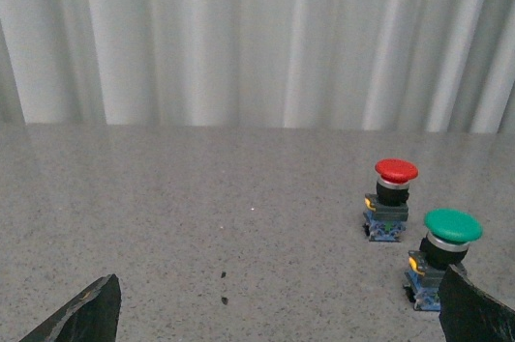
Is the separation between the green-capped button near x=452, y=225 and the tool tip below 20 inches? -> yes
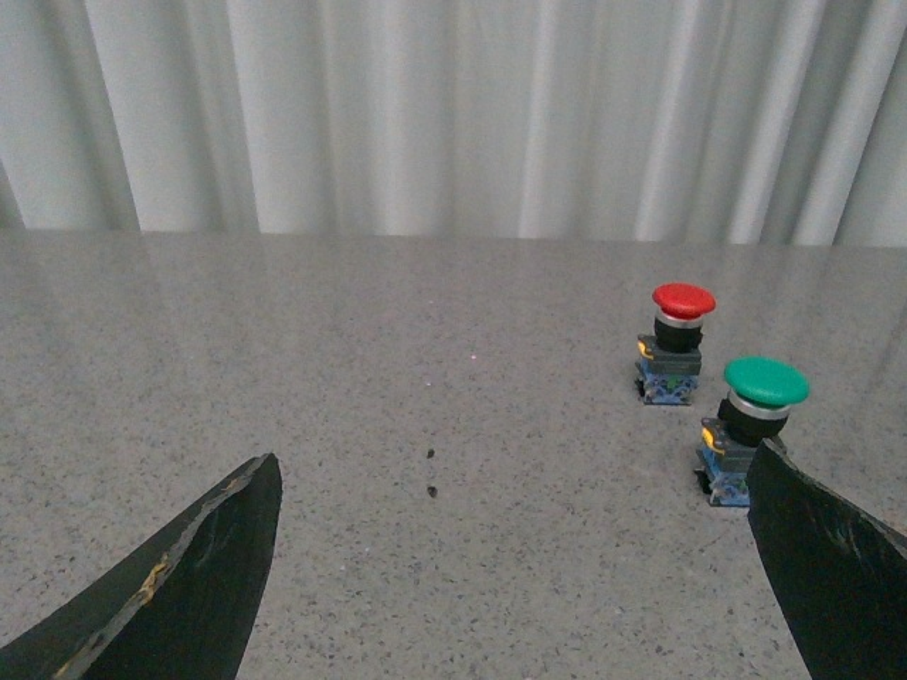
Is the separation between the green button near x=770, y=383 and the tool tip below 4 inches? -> no
